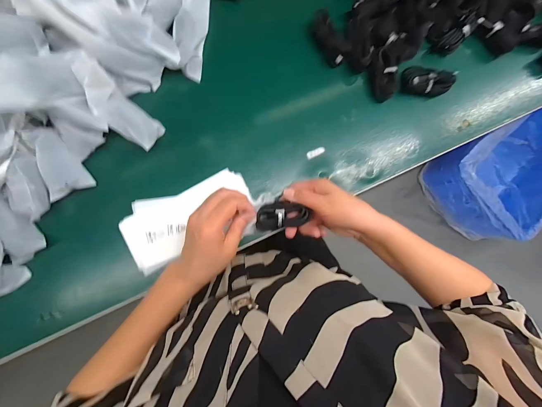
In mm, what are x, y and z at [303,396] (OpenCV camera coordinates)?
(22, 134, 176)

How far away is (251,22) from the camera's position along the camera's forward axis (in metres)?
0.41

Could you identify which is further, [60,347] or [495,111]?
[60,347]

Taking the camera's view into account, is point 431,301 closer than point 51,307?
Yes

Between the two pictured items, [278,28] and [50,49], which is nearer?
[50,49]

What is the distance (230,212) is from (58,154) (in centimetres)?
23.8

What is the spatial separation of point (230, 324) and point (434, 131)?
43.4cm

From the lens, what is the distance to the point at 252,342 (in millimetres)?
210

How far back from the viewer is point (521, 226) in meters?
1.02

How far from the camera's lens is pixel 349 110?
1.338 feet

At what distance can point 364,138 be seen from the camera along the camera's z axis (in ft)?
1.34

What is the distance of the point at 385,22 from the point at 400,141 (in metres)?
0.19

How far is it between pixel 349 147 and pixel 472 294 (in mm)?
253

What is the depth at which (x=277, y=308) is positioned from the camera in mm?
239

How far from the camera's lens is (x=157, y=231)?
0.35 m

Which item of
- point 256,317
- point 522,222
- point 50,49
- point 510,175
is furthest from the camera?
point 510,175

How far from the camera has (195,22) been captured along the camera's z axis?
367 millimetres

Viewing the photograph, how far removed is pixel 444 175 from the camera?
1.06 m

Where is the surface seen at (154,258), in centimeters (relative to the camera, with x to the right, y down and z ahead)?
(-16.3, 7.6, 35.4)

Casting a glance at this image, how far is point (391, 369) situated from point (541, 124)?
5.111ft

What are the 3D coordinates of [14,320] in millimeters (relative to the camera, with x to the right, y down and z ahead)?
(-426, 194, 420)

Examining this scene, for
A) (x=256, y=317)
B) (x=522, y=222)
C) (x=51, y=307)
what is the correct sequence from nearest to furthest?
1. (x=256, y=317)
2. (x=51, y=307)
3. (x=522, y=222)

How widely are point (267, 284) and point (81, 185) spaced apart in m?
0.28
